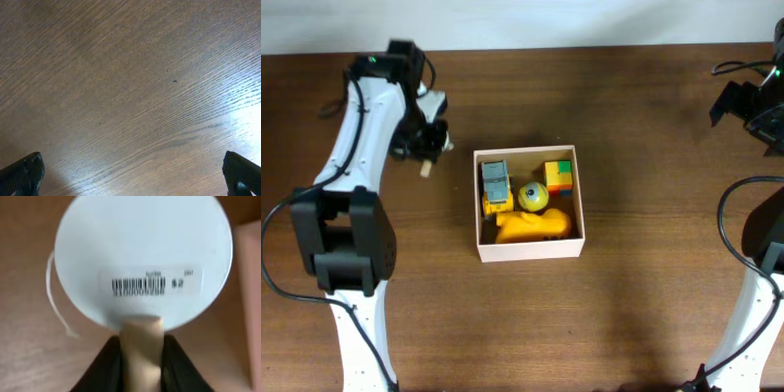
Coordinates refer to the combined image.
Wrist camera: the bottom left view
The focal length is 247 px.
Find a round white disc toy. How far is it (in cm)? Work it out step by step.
Pixel: (143, 237)
Edge pixels: (55, 245), (232, 250)
Size in the image = sqrt((232 - 55)**2 + (250 - 245)**2) = 177 px
True size ~ 5.4 cm
Depth = focal length * true size / size in the image = 247 * 5.4 / 177 = 7.5 cm
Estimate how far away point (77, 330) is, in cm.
19.2
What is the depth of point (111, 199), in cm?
7.1
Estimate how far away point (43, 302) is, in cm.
17.9
